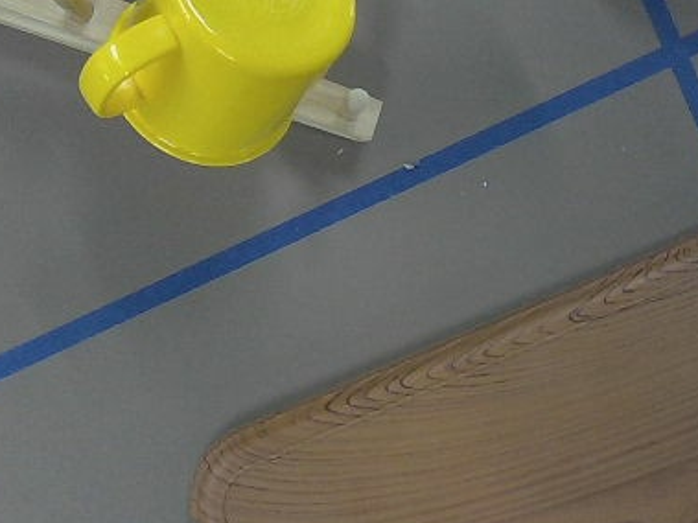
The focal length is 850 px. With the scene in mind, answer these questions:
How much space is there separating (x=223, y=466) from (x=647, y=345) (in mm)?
194

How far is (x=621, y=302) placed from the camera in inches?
15.20

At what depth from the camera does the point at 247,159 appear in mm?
321

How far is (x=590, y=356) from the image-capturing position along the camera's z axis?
1.263ft

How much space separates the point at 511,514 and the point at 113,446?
0.177 m

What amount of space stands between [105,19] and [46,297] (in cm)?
12.6

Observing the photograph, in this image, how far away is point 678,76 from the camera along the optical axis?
398 mm

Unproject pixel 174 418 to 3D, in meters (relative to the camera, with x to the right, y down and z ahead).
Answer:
(-0.077, 0.069, 0.380)

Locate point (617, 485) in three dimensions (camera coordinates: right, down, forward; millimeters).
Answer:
(119, 99, 389)

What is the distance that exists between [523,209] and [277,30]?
0.557ft

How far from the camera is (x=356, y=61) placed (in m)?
0.380

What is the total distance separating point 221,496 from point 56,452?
0.247ft

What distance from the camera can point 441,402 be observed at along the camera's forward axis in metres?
0.379

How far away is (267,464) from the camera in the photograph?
0.373 meters

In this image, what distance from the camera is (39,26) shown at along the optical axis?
0.333 meters

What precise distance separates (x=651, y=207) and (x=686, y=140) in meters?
0.035

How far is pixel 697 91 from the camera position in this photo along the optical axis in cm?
39.9

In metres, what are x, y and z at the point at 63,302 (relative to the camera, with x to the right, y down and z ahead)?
(-0.125, 0.018, 0.372)
